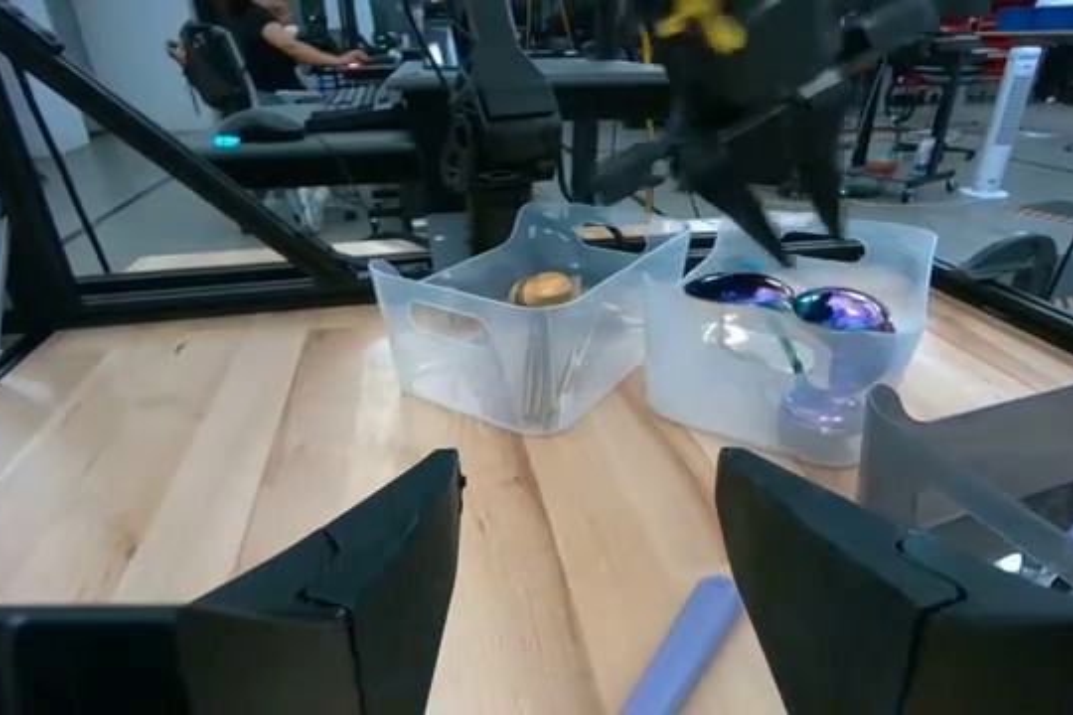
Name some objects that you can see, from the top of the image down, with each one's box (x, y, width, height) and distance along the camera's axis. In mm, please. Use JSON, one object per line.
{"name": "white tower fan", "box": [962, 46, 79, 153], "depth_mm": 3644}
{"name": "computer keyboard", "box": [306, 85, 95, 48], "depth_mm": 936}
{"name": "clear plastic bin", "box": [370, 205, 320, 230], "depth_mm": 358}
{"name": "clear plastic bin", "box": [646, 220, 290, 247], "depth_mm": 311}
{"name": "purple handle utensil", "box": [620, 576, 121, 139], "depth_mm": 247}

